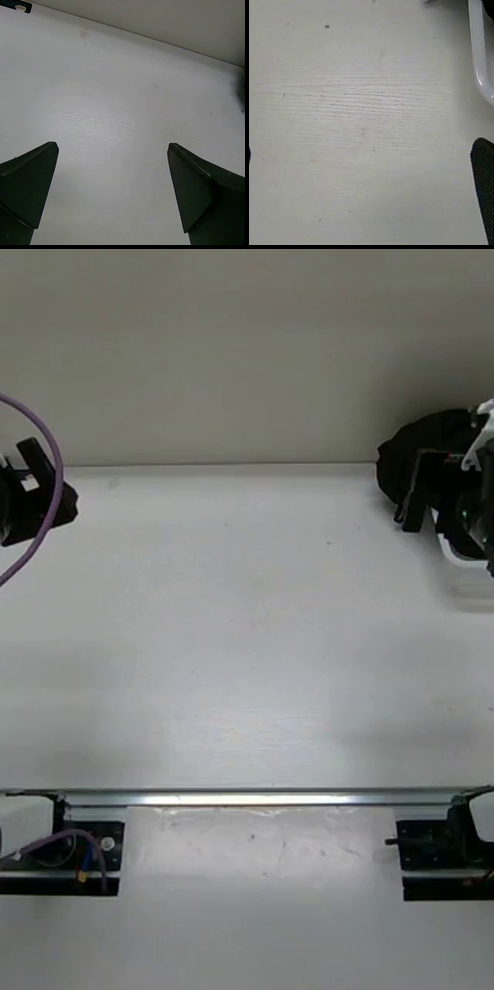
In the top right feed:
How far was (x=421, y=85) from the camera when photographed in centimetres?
48.9

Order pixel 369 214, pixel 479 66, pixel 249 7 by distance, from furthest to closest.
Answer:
pixel 249 7
pixel 369 214
pixel 479 66

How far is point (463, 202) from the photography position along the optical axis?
0.460 metres

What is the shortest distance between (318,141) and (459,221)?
0.199 metres

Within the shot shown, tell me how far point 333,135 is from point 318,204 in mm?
87

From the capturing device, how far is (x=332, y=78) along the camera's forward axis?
0.501 meters

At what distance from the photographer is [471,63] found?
0.489m

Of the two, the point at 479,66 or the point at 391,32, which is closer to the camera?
the point at 479,66

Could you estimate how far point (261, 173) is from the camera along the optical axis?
0.486 meters

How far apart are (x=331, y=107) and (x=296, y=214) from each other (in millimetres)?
139

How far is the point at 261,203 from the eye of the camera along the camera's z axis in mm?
480

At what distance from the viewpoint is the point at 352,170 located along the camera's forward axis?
1.568 ft

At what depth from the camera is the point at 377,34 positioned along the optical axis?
50.7 cm

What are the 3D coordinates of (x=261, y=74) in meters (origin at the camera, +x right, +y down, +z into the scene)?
(-0.149, -0.066, 0.510)

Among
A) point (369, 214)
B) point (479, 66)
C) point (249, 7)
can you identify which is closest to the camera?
point (479, 66)

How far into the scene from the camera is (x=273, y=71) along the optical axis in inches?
20.05

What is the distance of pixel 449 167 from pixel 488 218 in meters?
0.343

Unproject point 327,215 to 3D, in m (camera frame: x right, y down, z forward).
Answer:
(-0.053, 0.113, 0.471)

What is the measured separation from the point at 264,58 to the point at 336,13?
11.6 cm

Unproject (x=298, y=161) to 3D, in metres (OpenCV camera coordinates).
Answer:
(-0.092, 0.049, 0.485)

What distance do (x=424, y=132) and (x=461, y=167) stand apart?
6.2 cm

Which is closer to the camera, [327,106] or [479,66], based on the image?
[479,66]
